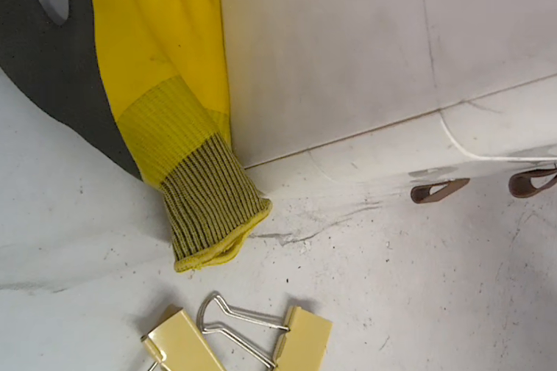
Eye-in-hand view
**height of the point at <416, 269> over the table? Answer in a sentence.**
Its height is 0.0 cm.

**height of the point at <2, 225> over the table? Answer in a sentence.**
It's 0.0 cm up.

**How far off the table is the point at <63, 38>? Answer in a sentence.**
It's 2.3 cm up.

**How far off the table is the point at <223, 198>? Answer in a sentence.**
Its height is 3.1 cm.

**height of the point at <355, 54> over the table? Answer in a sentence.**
Its height is 11.3 cm.

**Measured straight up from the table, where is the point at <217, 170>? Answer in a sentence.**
Its height is 3.3 cm.

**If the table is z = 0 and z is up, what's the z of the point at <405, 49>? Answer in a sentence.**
It's 14.0 cm up.

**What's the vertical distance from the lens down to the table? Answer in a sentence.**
The camera is at 26.4 cm.

